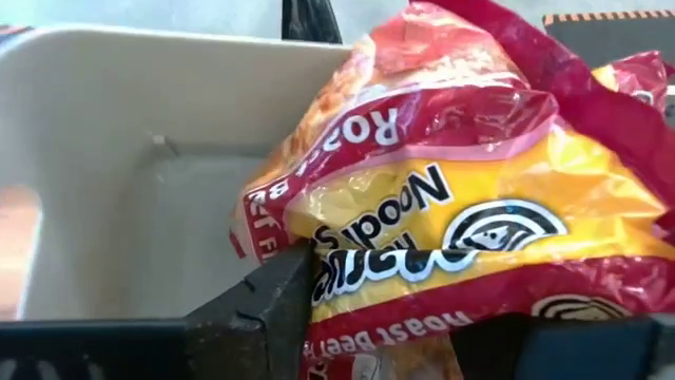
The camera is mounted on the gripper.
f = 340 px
<question>Checking: how far is the red packet at column 443, row 232 from my camera right now?</question>
<answer>71 mm</answer>
<question>depth from camera for the spot at pixel column 213, row 242</question>
<answer>161 mm</answer>
<question>How far off is the red packet at column 443, row 232 from the spot at pixel column 475, row 113?</question>
<answer>28 mm</answer>
<question>From this vantage point, how far off is the spot at pixel column 492, row 298?</question>
<answer>62 mm</answer>
<question>If I'm looking through this camera, how far away is the spot at pixel column 218, row 338?</question>
<answer>40 mm</answer>
<question>The spot at pixel column 41, row 88 — depth?</question>
<answer>95 mm</answer>
